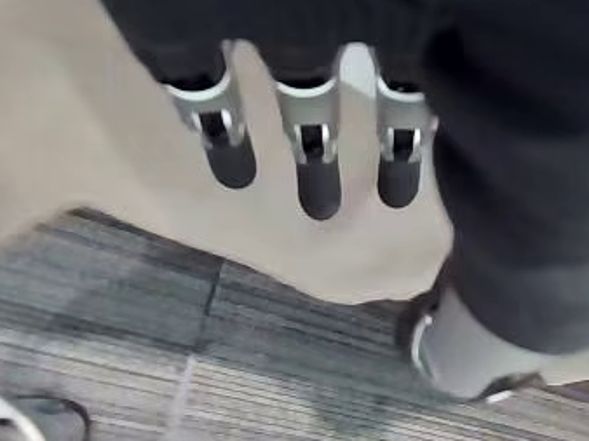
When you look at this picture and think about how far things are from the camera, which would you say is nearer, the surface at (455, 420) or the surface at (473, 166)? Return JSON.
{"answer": "surface at (473, 166)"}
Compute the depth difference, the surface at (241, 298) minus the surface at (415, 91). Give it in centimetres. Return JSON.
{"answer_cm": 45.1}
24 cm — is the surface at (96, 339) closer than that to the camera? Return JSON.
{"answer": false}
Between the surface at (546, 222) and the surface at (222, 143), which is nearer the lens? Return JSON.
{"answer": "surface at (546, 222)"}
